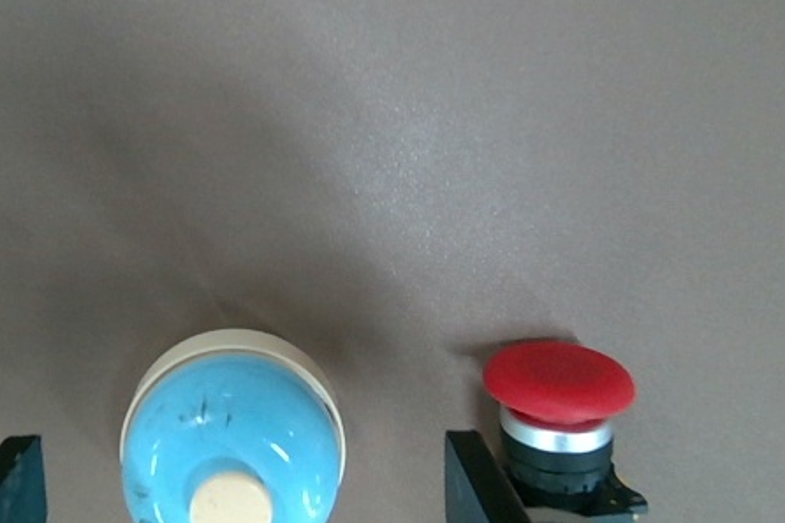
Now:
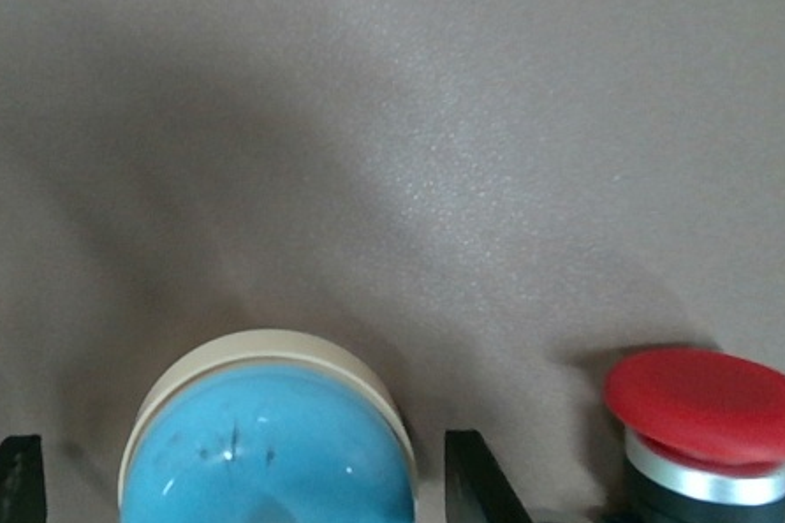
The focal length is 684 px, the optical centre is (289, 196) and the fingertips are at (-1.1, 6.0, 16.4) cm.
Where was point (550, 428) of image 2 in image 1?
[448, 404]
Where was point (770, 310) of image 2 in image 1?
[614, 311]
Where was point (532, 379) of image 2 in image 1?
[434, 366]
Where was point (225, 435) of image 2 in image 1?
[197, 405]
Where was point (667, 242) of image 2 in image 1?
[535, 258]
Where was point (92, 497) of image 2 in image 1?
[100, 458]
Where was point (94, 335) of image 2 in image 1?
[102, 333]
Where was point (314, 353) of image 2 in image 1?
[266, 346]
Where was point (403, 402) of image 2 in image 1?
[335, 382]
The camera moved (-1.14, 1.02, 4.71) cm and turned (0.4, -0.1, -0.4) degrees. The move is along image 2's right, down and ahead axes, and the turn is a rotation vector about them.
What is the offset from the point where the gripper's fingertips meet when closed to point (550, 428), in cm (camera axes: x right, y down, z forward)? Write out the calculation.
Same point in image 1: (448, 404)
Lens distortion: small
Without the rotation = (448, 404) rotated by (-0.4, 0.1, 0.4) degrees = (448, 410)
Parallax in x = 448 - 550 = -102 px
Pixels from centre = 448 - 289 = 159 px
Depth = (focal length · move right - pixels from centre · move ahead) / parallax = (684 · (-1.14) - 159 · 4.71) / (-102) = (-779.76 - 748.89) / (-102) = -1528.65 / (-102) = 15.0 cm
Right of the camera = (x - centre x) · depth / focal length = (550 - 289) · 15.0 / 684 = 5.7 cm
Down from the camera = (y - centre y) · depth / focal length = (428 - 196) · 15.0 / 684 = 5.1 cm
Offset = (right, down, depth) - fingertips = (5.7, 5.1, 15.0) - (-1.1, 6.0, 16.4) = (6.8, -0.9, -1.4) cm
Is that point where the fingertips would close? no
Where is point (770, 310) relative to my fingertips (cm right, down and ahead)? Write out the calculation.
Same point in image 1: (614, 311)
Lens distortion: small
Without the rotation = (614, 311) rotated by (-0.4, 0.1, 0.4) degrees = (615, 318)
Parallax in x = 615 - 770 = -155 px
Pixels from centre = 615 - 289 = 326 px
Depth = (focal length · move right - pixels from centre · move ahead) / parallax = (684 · (-1.14) - 326 · 4.71) / (-155) = (-779.76 - 1535.46) / (-155) = -2315.22 / (-155) = 14.9 cm
Right of the camera ≈ 10.6 cm
Down from the camera ≈ 2.5 cm
Offset = (right, down, depth) - fingertips = (10.6, 2.5, 14.9) - (-1.1, 6.0, 16.4) = (11.7, -3.5, -1.5) cm
Is that point where the fingertips would close? no
